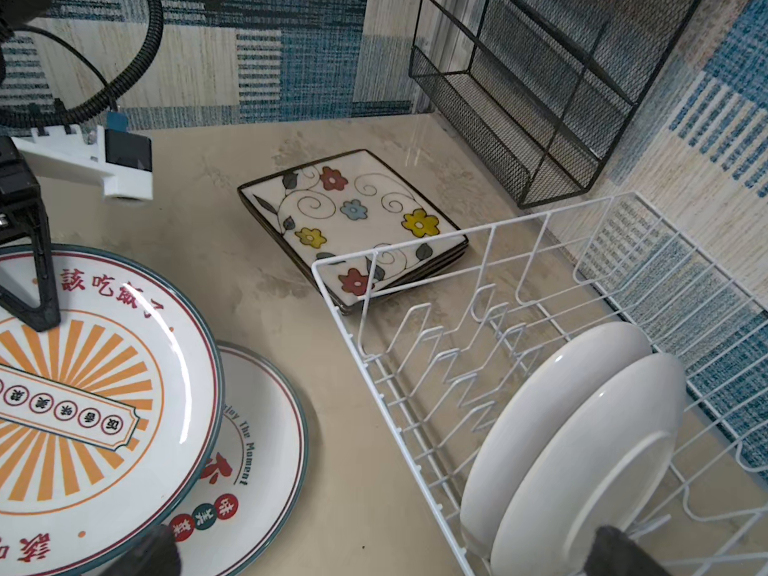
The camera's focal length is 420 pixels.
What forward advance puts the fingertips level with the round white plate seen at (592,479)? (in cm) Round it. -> 12
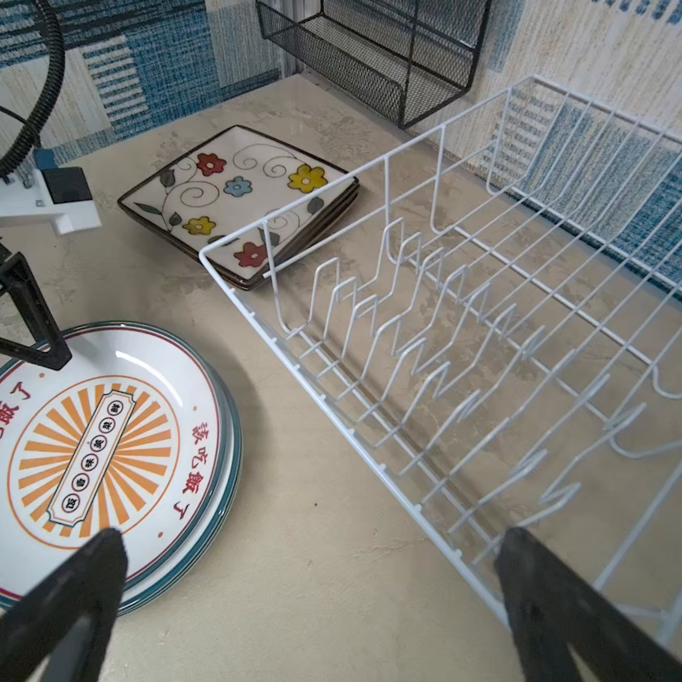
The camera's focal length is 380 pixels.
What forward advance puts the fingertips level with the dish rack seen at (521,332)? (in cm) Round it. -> 30
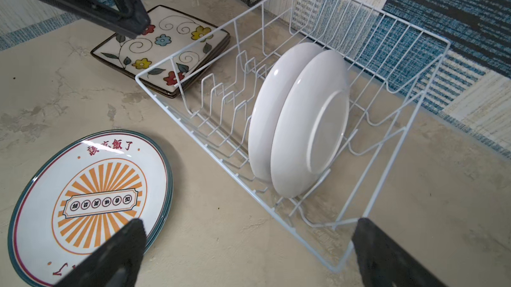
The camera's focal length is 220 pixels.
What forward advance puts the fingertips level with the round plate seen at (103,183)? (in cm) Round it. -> 19
